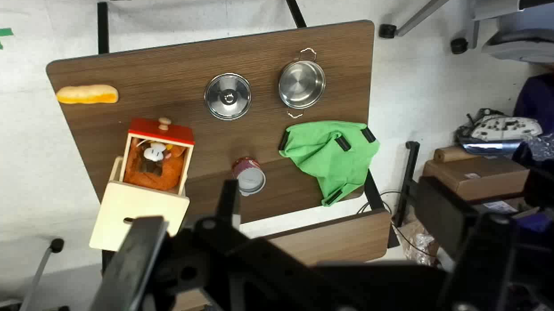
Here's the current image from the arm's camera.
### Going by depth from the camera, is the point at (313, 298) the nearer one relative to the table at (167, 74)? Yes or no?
Yes

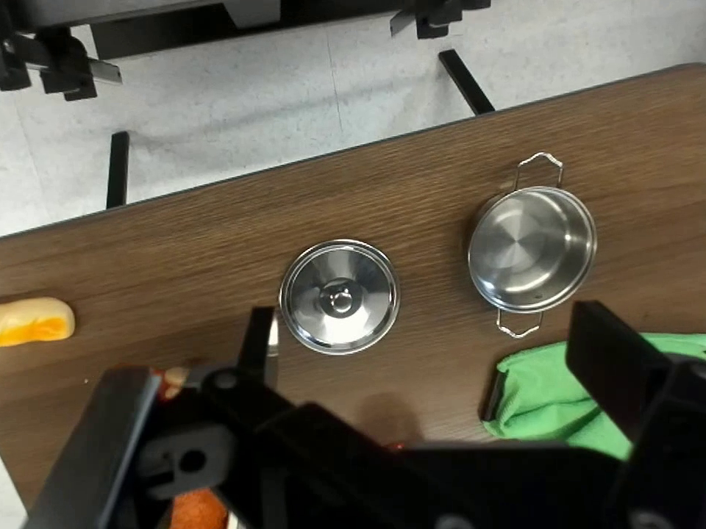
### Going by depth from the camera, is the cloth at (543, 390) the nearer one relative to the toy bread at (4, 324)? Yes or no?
No

